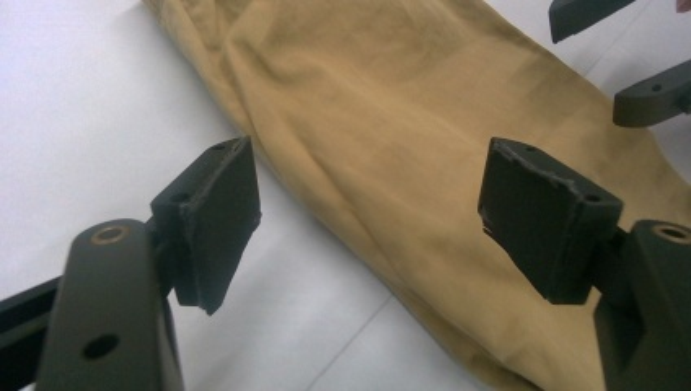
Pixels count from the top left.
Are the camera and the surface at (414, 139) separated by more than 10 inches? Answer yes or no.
no

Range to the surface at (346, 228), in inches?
I'd say 5.3 inches.

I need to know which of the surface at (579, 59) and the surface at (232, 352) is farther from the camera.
the surface at (579, 59)

